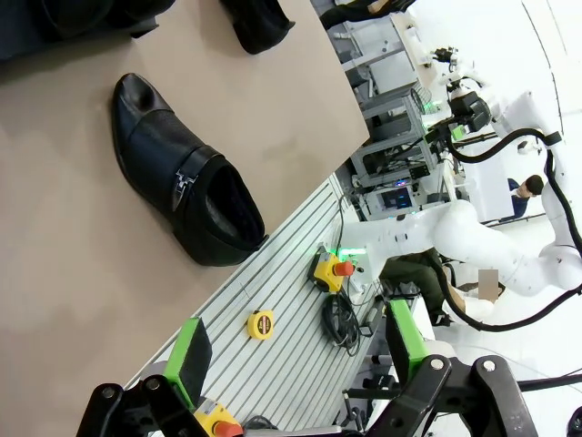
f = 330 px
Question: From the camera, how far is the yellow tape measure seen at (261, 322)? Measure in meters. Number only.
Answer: 0.671

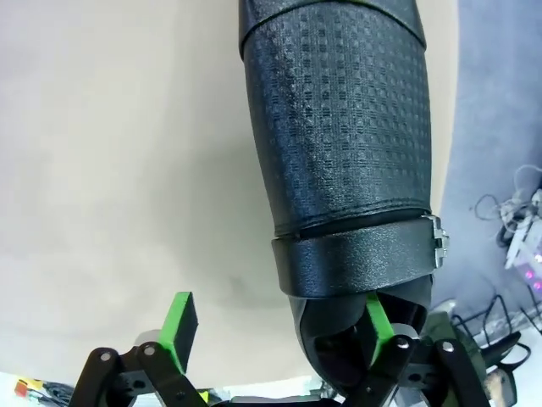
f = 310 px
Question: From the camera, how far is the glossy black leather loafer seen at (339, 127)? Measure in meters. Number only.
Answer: 0.106

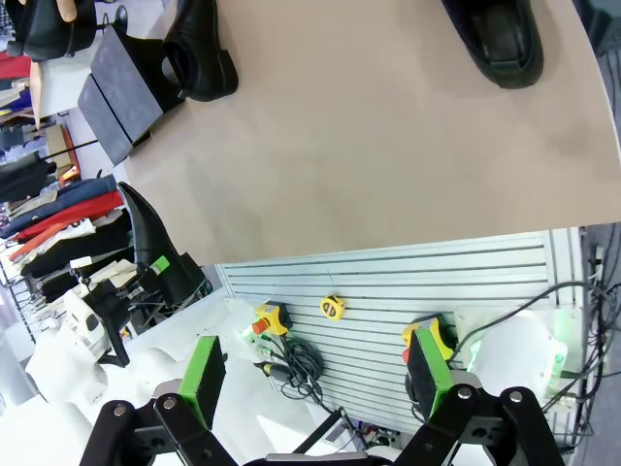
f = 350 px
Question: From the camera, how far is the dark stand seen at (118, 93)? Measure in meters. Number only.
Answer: 0.691

